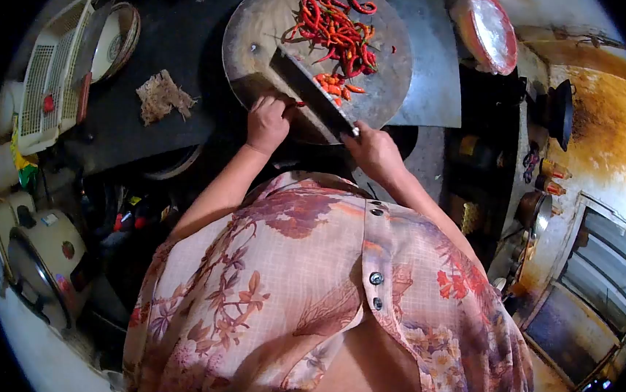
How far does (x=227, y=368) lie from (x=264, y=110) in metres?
0.347

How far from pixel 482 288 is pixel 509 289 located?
178.5cm

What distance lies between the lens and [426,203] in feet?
1.045

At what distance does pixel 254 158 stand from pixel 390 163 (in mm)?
221

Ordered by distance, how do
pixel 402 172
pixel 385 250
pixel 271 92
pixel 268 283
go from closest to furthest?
pixel 268 283 → pixel 385 250 → pixel 402 172 → pixel 271 92

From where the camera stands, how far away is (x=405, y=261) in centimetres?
17.8

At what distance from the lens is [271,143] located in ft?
1.186

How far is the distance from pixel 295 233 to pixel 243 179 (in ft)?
0.670

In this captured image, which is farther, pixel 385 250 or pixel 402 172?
pixel 402 172

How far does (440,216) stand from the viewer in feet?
1.035

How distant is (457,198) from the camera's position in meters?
1.410

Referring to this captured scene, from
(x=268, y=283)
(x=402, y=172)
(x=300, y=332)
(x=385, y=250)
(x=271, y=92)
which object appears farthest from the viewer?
(x=271, y=92)

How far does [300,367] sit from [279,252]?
9.2cm

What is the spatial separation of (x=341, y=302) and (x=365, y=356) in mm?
51

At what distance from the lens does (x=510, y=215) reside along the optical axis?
3.072 ft

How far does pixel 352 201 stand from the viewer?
241mm

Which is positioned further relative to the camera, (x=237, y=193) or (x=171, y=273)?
(x=237, y=193)

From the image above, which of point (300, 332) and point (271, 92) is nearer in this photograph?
point (300, 332)

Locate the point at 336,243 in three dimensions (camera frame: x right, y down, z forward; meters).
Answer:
(0.020, 0.041, 0.186)

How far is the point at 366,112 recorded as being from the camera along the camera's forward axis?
0.444 m

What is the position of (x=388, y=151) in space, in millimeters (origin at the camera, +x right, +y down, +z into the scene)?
(115, -69, 324)

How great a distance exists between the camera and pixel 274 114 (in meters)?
0.344

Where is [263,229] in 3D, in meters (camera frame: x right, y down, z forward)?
(-0.043, 0.029, 0.188)
